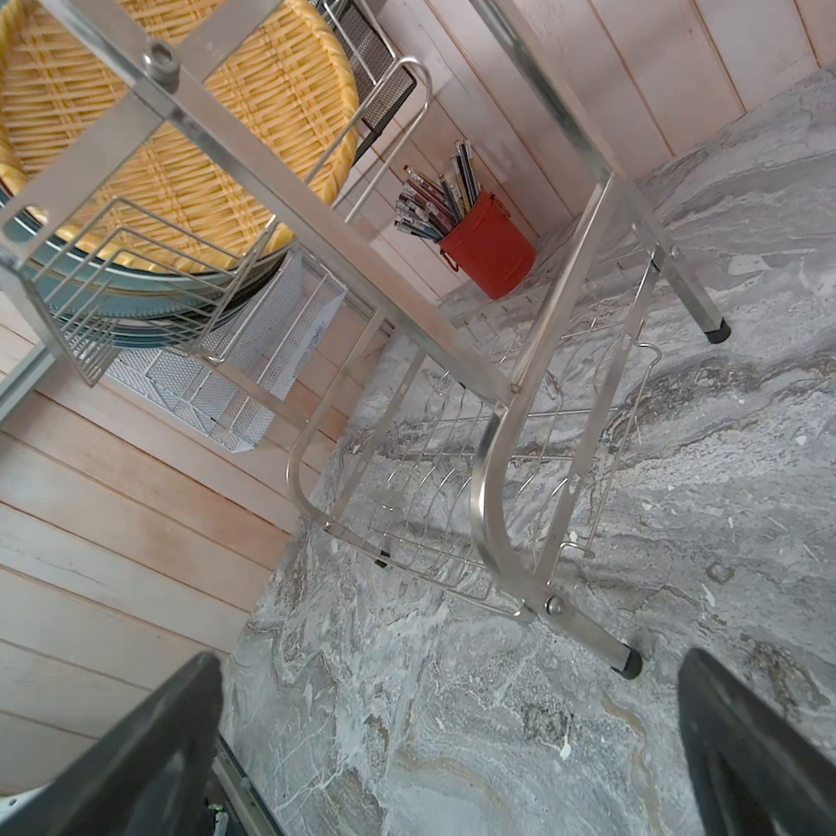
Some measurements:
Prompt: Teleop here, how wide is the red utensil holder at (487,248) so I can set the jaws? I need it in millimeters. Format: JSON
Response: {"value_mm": 114}

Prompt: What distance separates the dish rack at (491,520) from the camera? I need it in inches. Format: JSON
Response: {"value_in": 8.4}

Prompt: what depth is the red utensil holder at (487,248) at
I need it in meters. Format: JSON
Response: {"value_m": 0.626}

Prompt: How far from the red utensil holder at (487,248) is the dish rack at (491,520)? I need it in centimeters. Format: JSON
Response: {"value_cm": 48.3}

